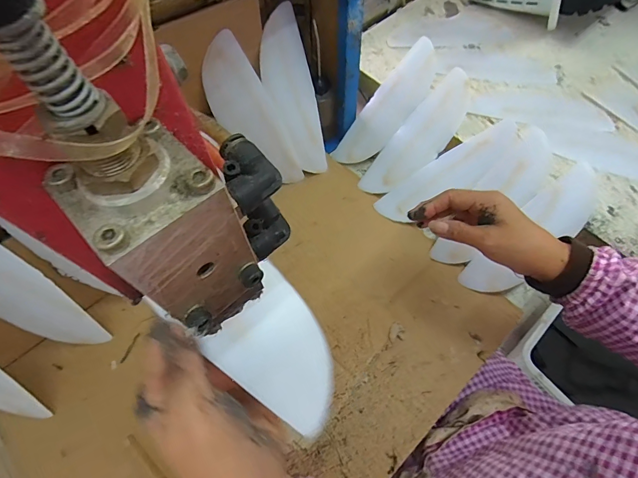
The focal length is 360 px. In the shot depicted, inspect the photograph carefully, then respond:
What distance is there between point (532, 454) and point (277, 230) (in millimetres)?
279

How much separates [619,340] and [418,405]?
0.697 feet

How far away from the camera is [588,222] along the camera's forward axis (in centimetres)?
44.4

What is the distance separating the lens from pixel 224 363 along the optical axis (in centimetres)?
23.8

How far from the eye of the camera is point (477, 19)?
2.113 feet

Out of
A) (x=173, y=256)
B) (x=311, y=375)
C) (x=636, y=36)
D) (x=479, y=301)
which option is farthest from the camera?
(x=636, y=36)

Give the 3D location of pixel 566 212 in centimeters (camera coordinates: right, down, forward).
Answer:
(32.5, -3.4, 45.5)

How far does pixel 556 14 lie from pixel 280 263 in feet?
2.016

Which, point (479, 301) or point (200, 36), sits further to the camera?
point (479, 301)

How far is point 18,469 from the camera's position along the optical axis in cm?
40.7

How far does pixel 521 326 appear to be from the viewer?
3.380 ft

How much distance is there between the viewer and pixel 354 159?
578mm

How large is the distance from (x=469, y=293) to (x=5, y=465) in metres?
0.559

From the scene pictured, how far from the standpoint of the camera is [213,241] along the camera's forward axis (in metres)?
0.112

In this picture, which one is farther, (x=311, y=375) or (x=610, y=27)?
(x=610, y=27)

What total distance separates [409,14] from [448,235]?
491mm

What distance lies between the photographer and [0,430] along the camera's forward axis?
16.64 inches

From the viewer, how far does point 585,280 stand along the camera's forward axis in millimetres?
315

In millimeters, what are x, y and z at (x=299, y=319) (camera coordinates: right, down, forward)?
(-13, 56, 255)

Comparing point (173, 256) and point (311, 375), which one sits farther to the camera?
point (311, 375)

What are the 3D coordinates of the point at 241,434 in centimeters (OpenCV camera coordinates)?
(-4.4, 11.4, 21.5)

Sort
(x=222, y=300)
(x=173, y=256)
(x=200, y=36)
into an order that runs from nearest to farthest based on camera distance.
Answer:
(x=173, y=256) → (x=222, y=300) → (x=200, y=36)

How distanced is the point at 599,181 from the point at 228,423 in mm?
538
